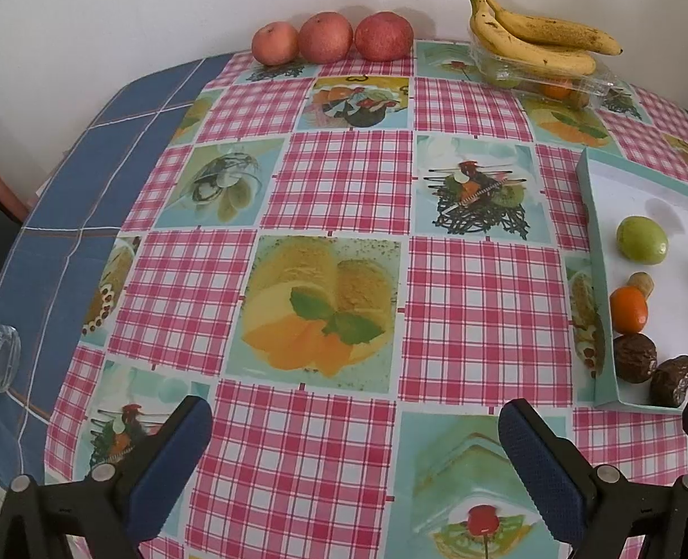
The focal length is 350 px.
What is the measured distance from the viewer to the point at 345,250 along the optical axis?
261mm

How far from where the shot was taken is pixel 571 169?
27.5cm

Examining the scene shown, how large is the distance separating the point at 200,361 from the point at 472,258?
0.706 ft

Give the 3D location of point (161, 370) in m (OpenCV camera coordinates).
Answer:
(-0.141, 0.069, 0.233)

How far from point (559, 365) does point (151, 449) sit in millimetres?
237

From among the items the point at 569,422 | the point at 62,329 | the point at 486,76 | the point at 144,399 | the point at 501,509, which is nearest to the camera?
the point at 501,509

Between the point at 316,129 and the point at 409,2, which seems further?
the point at 409,2

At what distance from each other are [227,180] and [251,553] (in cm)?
31.7

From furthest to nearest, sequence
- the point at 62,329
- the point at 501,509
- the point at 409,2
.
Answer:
the point at 409,2, the point at 62,329, the point at 501,509

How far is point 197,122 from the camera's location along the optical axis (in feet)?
1.24

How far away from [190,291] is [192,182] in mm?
133

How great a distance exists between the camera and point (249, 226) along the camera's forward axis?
0.28m

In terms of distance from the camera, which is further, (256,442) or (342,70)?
(342,70)

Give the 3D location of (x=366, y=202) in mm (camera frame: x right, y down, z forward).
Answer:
(19, -64, 283)

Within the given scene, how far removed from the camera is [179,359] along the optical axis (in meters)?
0.24

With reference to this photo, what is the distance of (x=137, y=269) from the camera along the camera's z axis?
0.930 feet

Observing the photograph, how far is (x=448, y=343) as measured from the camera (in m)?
0.22

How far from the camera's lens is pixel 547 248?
0.24 metres

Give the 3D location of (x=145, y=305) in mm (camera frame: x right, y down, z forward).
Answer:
(-172, 20, 263)

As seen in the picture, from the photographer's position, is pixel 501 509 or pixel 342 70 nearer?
pixel 501 509

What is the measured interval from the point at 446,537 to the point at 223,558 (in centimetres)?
14.2

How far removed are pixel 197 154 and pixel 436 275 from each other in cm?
29.0

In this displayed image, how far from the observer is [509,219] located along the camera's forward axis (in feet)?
0.85
